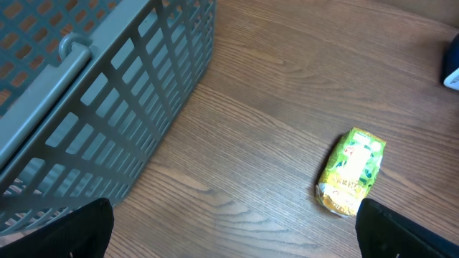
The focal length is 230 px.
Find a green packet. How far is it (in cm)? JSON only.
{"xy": [348, 178], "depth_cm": 34.6}
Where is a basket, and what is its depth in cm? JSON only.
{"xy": [84, 124], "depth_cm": 17.8}
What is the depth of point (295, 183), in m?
0.38
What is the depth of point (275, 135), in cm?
40.7
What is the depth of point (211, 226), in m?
0.35
